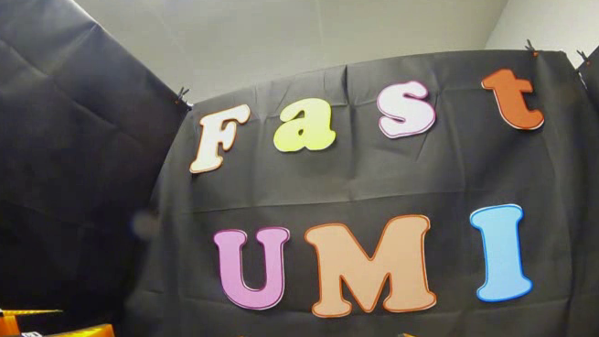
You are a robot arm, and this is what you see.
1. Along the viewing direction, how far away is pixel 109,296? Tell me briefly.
Pixel 109,296 lies at roughly 34.4 inches from the camera.
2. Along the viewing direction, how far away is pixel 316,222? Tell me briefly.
Pixel 316,222 lies at roughly 34.6 inches from the camera.
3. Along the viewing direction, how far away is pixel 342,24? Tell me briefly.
Pixel 342,24 lies at roughly 73.5 inches from the camera.
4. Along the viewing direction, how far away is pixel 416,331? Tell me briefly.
Pixel 416,331 lies at roughly 24.6 inches from the camera.
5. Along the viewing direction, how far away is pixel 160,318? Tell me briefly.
Pixel 160,318 lies at roughly 36.3 inches from the camera.
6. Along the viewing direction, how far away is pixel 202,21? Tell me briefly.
Pixel 202,21 lies at roughly 72.1 inches from the camera.
